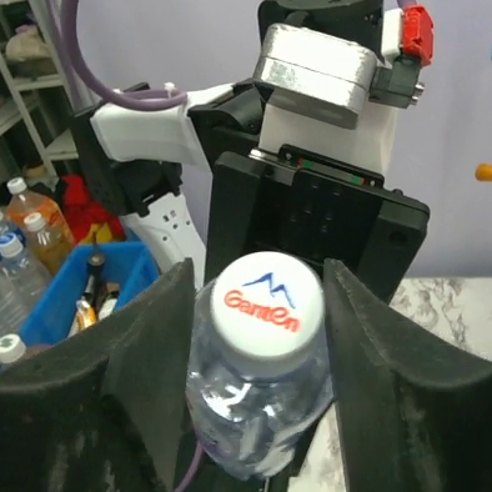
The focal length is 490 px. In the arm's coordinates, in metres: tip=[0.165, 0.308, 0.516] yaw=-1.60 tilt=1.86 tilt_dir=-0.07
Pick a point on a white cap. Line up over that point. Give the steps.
White cap: at (267, 299)
Spot straight below the gripper: (302, 459)
Offset right in the image ≈ 0.004 m
Offset up in the image ≈ -0.019 m, after correcting for the viewing angle (in raw pixels, the point is above the landing spot)
Image right, in the arm's axes = (cos(yaw), sin(yaw)) = (cos(-1.60), sin(-1.60)) = (-0.029, -1.000)
Image up, in the arm's axes = (-sin(yaw), cos(yaw)) = (1.000, -0.029)
Move = offset right × image right + offset up × image up = 0.004 × (-0.029, -1.000) + (-0.019) × (1.000, -0.029) = (-0.019, -0.003) m
Target = tip + move = (0.165, 0.308) + (-0.019, -0.003) = (0.146, 0.305) m
Length of the move = √((-0.019)² + (-0.003)²) = 0.019 m
Already lined up (within 0.02 m)? 0.019 < 0.02, so yes
